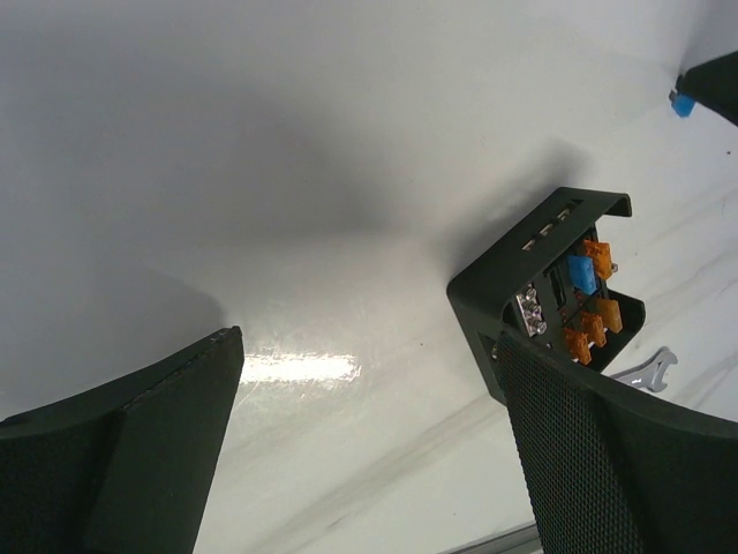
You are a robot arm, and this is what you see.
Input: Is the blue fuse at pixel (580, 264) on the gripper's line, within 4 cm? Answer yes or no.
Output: No
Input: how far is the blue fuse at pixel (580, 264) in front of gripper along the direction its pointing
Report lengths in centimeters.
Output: 4.9 cm
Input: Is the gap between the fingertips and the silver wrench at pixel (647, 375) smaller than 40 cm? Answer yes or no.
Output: Yes
